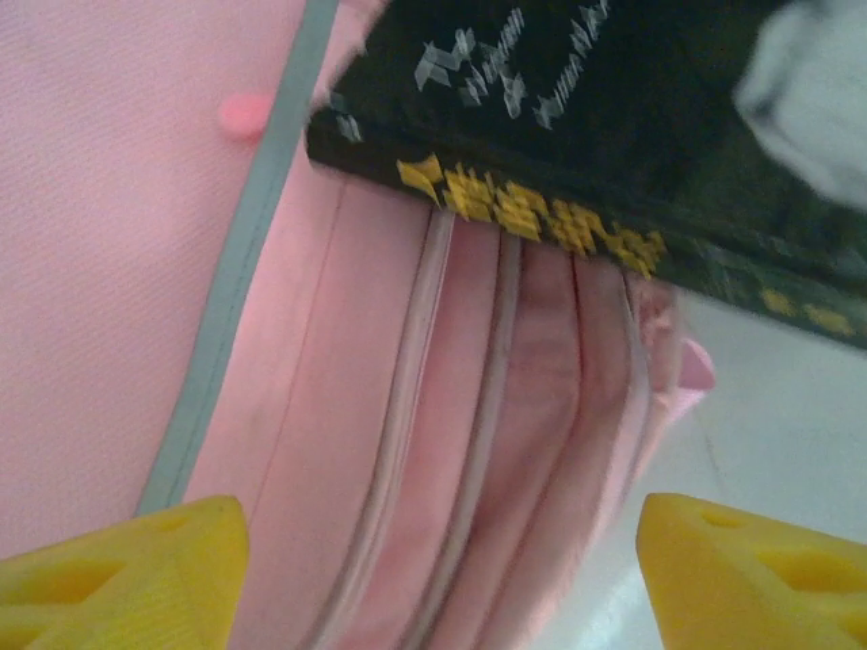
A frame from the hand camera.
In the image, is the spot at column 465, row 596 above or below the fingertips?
below
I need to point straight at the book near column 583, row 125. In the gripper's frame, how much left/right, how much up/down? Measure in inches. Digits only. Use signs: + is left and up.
-1.1, 2.4
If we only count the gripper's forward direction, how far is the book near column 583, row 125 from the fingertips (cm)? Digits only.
4.6
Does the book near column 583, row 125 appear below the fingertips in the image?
no
